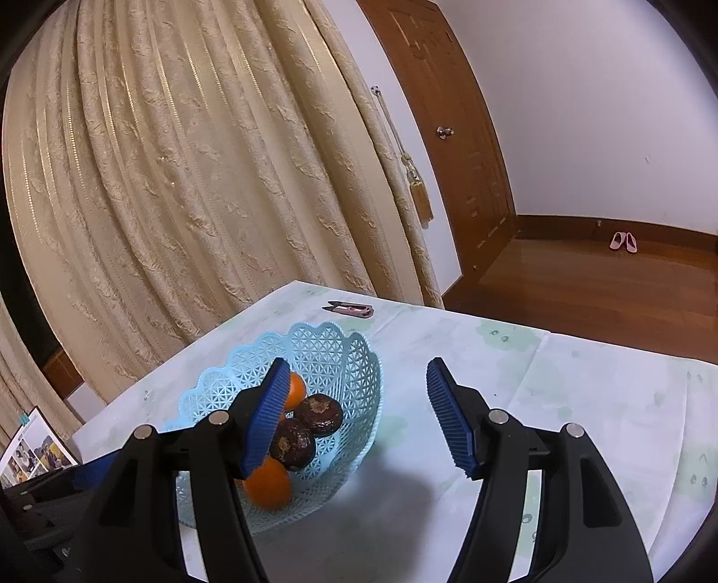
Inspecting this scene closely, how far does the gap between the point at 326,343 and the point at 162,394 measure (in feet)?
1.09

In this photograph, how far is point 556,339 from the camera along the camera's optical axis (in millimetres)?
193

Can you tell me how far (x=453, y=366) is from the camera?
22.4 centimetres

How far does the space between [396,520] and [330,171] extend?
2.904 ft

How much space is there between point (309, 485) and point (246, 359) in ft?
0.51

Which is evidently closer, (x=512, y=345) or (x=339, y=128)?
(x=512, y=345)

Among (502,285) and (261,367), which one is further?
(502,285)

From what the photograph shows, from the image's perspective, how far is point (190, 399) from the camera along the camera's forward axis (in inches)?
9.09

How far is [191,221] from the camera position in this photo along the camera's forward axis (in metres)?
0.57

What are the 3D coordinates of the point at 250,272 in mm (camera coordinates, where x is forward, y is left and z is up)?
(770, 309, 63)

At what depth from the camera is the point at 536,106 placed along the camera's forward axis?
1316 mm

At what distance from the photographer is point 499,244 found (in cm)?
181.3

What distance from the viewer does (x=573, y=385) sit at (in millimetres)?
148

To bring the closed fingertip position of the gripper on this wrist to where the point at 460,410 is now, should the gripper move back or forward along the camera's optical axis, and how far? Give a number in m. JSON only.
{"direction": "back", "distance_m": 0.050}

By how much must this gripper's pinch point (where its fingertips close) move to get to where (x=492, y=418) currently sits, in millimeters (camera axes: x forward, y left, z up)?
(-58, -41, -2)

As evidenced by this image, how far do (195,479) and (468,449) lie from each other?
0.241 feet

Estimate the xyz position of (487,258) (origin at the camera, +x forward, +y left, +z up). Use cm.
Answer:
(171.0, -89.1, 24.5)

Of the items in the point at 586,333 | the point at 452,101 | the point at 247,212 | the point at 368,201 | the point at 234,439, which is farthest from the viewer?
the point at 452,101

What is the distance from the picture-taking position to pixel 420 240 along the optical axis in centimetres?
96.6

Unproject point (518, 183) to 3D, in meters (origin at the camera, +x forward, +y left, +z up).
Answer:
(1.812, -1.302, 0.888)

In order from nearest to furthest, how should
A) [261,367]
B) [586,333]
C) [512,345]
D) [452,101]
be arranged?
[512,345] < [261,367] < [586,333] < [452,101]

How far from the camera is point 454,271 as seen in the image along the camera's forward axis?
4.815 ft

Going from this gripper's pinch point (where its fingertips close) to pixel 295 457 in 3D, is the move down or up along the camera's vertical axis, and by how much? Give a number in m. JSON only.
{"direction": "down", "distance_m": 0.078}

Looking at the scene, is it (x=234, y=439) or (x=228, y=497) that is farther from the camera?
(x=234, y=439)

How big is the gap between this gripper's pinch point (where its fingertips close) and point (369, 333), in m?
0.19

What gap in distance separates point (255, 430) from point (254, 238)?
763 millimetres

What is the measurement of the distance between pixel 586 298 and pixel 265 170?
1.62 metres
